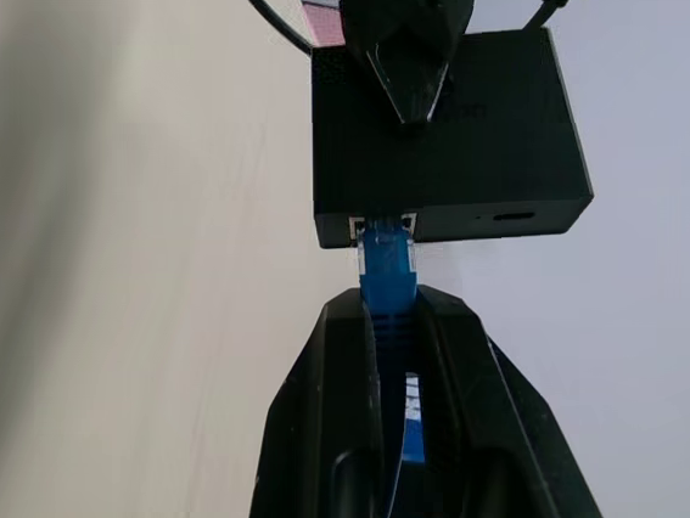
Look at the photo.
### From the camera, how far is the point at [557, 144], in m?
Approx. 0.098 meters

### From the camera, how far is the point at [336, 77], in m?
Approx. 0.106 meters

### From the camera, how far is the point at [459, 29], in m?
Approx. 0.106 meters

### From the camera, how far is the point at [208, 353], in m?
Approx. 0.290 meters

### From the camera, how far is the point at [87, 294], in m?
Approx. 0.202 meters

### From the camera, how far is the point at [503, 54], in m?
Approx. 0.106 meters

